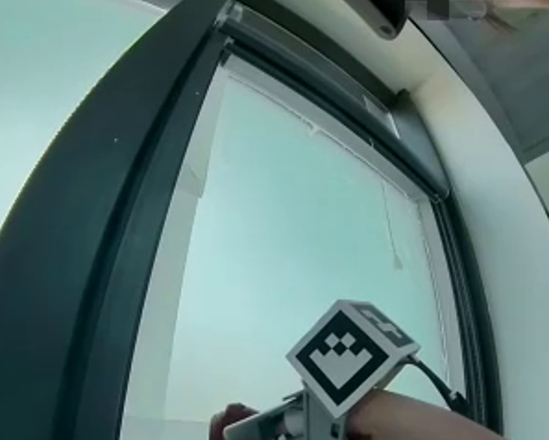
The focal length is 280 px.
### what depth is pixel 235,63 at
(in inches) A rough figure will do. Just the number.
25

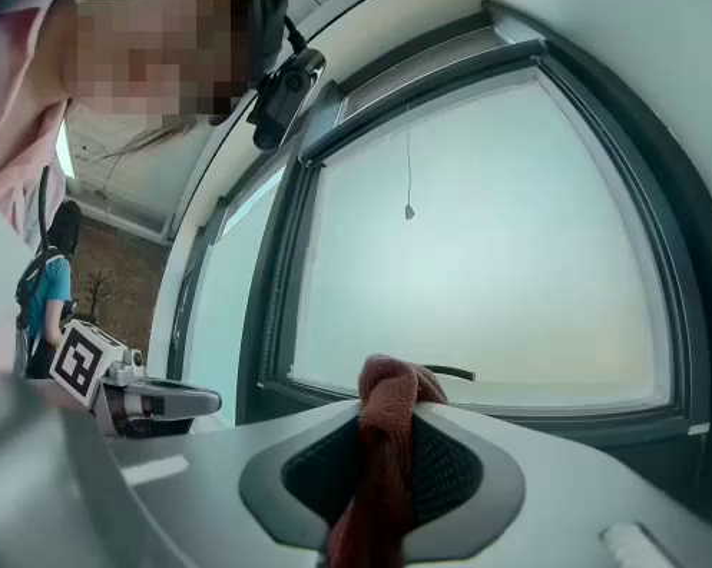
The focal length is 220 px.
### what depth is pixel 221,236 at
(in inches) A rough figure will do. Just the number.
78

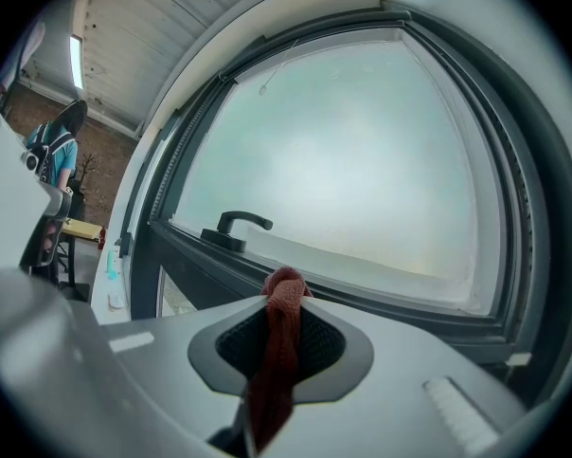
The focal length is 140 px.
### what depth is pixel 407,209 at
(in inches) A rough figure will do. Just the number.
6

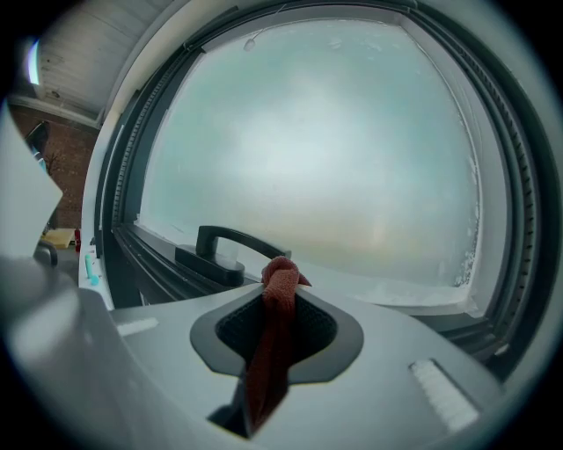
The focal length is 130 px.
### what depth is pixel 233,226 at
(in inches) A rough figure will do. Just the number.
7

